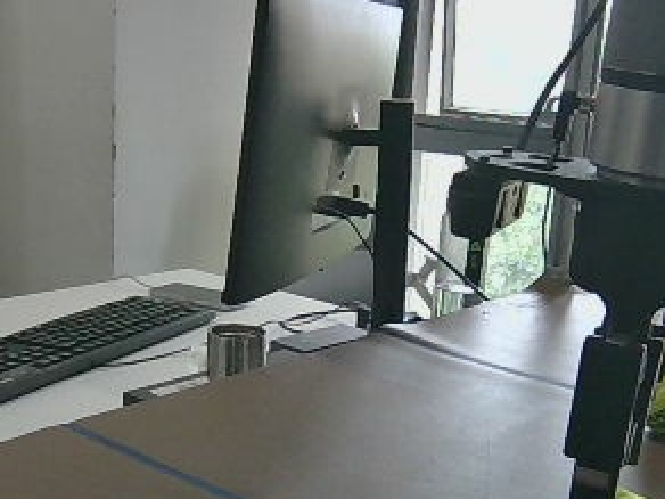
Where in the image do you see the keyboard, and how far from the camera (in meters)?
column 67, row 345, 1.28 meters
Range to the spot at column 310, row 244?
Estimated at 1.22 meters.
